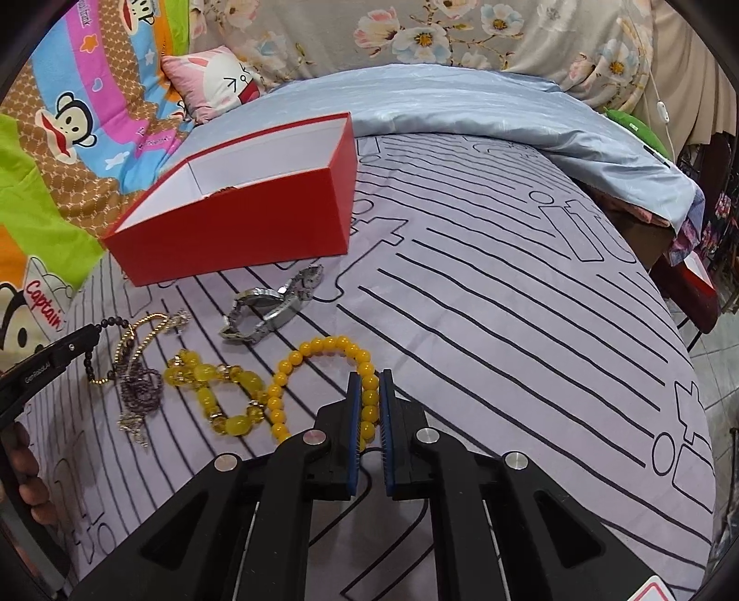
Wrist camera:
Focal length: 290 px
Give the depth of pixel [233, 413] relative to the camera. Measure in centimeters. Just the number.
13.5
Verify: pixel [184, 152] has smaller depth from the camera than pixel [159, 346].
No
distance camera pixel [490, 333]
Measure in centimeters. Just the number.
14.6
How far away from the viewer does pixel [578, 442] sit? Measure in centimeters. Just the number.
10.0
